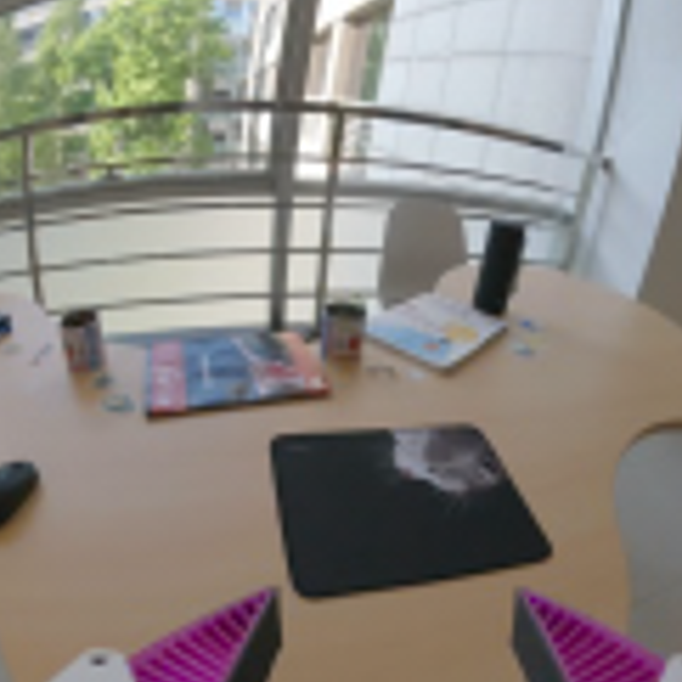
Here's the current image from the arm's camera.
| camera depth of the black mouse mat near x=408, y=504 | 54.3 centimeters |
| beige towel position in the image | not visible |
| range to pixel x=465, y=188 | 227.8 centimeters |
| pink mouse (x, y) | not visible |
| distance between pixel x=408, y=397 and pixel x=36, y=109 | 196.8 centimeters |
